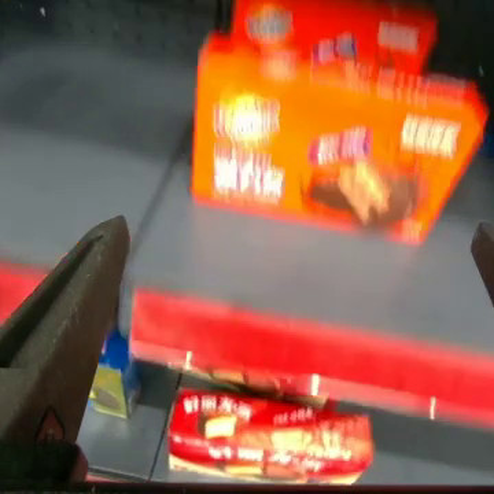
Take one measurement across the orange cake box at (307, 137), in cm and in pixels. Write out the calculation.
Actual span ≈ 18.1 cm
Opposite edges: (194, 116), (466, 167)
Apparent span = √((466 - 194)² + (167 - 116)²) = 277 px
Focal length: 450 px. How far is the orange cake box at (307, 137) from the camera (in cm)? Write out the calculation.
Distance = focal length · actual span / apparent span = 450 · 18.1 / 277 = 29.4 cm
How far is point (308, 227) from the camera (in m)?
0.339
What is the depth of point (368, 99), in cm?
27.1
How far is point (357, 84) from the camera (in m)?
0.272
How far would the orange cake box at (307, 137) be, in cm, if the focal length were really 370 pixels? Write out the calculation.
Distance = focal length · actual span / apparent span = 370 · 18.1 / 277 = 24.2 cm
